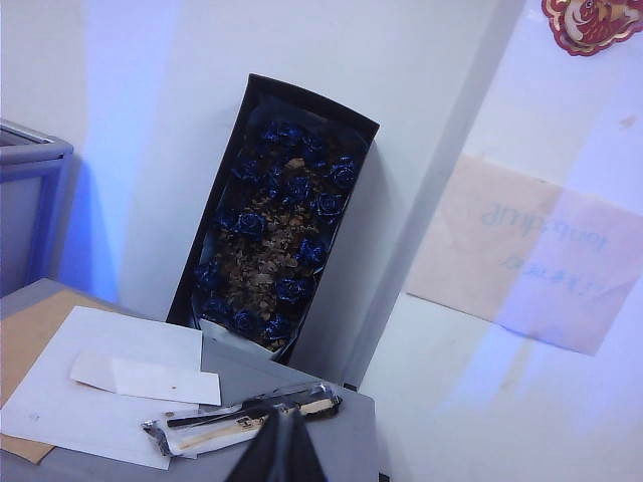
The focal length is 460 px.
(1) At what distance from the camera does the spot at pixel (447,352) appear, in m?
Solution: 0.680 m.
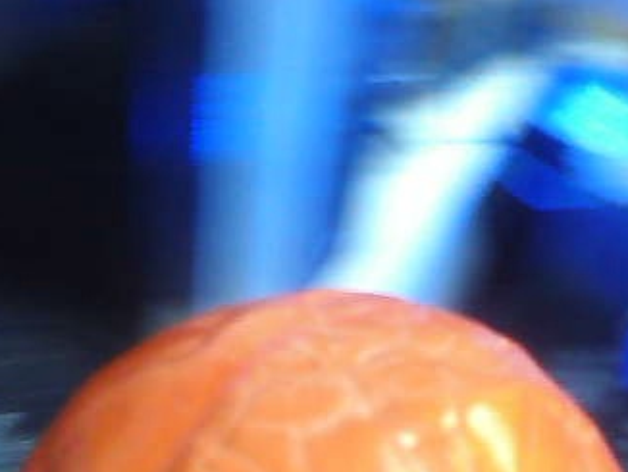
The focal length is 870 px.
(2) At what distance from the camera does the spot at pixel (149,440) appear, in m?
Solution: 0.080 m.
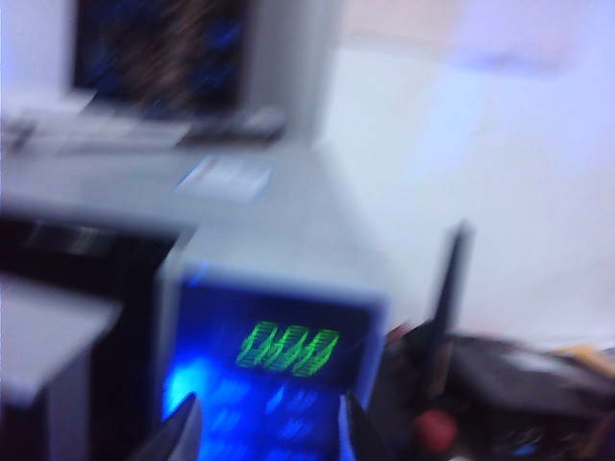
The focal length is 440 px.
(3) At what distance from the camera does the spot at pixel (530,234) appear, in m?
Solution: 0.615 m.
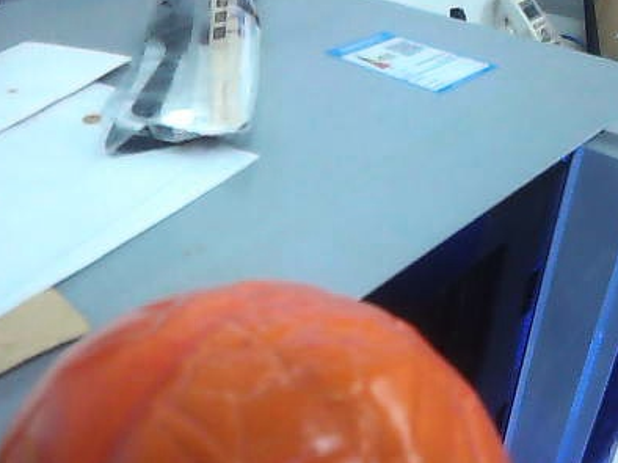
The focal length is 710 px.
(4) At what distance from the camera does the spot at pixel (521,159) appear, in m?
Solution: 0.244 m.
